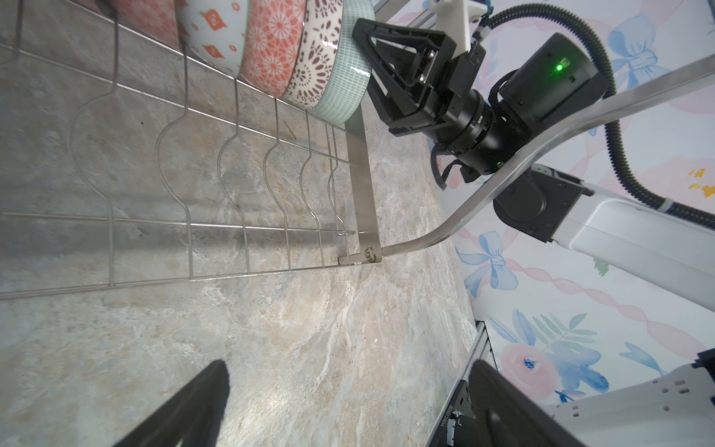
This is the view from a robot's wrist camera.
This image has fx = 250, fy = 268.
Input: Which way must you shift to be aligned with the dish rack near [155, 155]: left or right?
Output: Left for the dish rack near [155, 155].
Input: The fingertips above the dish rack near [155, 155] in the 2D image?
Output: No.
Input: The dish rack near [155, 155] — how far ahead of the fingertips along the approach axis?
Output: Close to 5.5 in.
